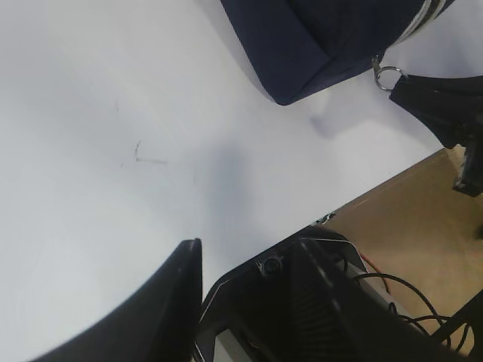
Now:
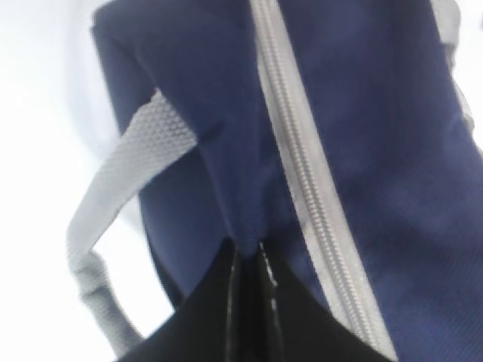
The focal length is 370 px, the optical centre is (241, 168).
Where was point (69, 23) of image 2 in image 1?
out of view
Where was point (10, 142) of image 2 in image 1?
out of view
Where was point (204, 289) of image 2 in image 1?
on the gripper
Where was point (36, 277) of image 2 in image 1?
[74, 45]
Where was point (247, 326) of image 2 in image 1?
on the gripper
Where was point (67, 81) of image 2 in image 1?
out of view
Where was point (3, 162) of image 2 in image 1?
out of view
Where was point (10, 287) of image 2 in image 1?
[54, 43]
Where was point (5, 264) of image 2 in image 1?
[58, 26]
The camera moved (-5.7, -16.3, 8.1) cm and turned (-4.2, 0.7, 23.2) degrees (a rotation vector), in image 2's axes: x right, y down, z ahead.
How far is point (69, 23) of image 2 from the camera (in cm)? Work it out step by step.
Match in image 1: out of view, so can't triangulate
Depth by eye ≈ 28.4 cm
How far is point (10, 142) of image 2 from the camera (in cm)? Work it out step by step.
Match in image 1: out of view, so can't triangulate
Depth by eye ≈ 29.9 cm
